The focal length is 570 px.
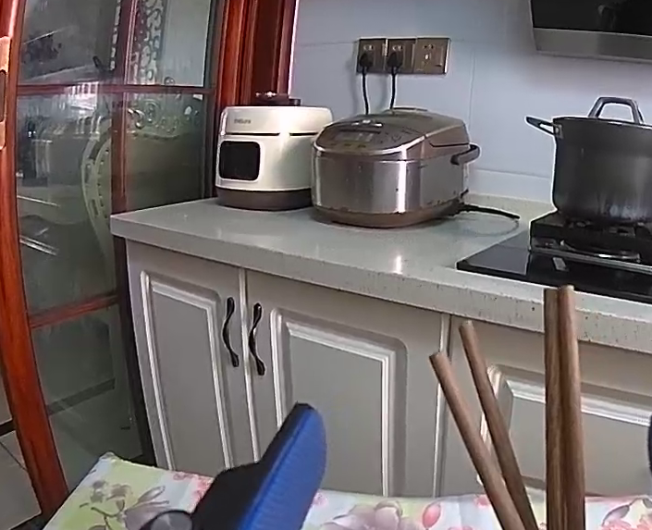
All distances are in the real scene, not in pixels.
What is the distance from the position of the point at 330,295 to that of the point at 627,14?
2.477ft

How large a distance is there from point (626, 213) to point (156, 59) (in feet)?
3.882

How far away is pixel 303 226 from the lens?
107.8cm

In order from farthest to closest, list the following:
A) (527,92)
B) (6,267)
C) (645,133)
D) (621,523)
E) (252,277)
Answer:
1. (527,92)
2. (6,267)
3. (252,277)
4. (645,133)
5. (621,523)

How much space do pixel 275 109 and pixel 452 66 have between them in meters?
0.438

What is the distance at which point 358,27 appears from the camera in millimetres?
1418

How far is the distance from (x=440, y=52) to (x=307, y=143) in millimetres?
405

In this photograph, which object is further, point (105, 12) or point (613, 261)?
point (105, 12)

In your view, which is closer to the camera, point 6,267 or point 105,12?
point 6,267

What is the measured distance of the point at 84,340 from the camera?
136.9cm

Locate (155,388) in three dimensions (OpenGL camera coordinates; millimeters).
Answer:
(-399, -272, -1247)

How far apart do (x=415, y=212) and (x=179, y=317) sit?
0.511m

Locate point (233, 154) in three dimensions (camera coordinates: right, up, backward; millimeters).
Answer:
(-208, 237, -1224)

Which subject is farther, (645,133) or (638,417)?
(645,133)

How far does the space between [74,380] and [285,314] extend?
751 mm

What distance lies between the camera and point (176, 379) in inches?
46.69

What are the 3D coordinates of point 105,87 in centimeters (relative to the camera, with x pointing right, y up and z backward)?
(-55.8, 41.6, -127.7)

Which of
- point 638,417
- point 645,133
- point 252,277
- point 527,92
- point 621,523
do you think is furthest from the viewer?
point 527,92

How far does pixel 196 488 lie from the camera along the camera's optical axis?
455mm

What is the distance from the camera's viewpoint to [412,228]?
1.065 m

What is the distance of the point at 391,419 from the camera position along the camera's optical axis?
0.858m

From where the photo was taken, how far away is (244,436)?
1091mm

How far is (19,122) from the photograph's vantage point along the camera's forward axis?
1.104 metres
